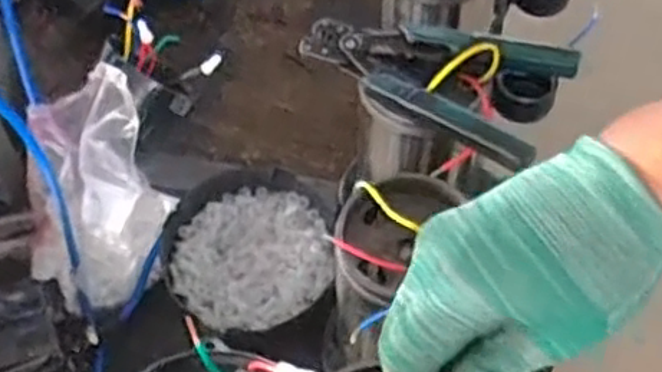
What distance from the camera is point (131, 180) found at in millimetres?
638

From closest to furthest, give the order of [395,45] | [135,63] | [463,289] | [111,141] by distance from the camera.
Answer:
1. [463,289]
2. [395,45]
3. [111,141]
4. [135,63]

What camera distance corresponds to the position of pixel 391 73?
0.569 metres

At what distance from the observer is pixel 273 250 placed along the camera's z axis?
2.262ft

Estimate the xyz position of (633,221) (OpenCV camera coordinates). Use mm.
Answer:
(118, 14, 332)

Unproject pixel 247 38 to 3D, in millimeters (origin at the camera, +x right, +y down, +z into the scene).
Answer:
(-86, -153, 863)

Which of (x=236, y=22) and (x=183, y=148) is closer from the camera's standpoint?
(x=183, y=148)

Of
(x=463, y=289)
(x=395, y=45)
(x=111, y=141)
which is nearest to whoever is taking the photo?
(x=463, y=289)

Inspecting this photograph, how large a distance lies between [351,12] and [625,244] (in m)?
0.600

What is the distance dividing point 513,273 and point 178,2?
0.664 meters

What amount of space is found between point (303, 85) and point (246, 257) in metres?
0.212

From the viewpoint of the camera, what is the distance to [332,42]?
587mm

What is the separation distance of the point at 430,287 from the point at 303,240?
353 mm

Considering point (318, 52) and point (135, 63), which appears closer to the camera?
point (318, 52)

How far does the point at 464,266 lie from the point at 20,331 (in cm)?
38.3

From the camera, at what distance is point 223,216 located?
70.8cm

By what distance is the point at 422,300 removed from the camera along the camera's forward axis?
1.118 ft

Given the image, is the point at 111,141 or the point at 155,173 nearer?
the point at 111,141

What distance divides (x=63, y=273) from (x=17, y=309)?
82 mm

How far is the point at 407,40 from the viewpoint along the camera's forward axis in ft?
1.915

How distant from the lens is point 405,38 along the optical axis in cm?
58.4

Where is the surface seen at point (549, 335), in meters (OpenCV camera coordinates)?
(0.087, 0.060, 0.339)

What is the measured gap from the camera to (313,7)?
2.857ft
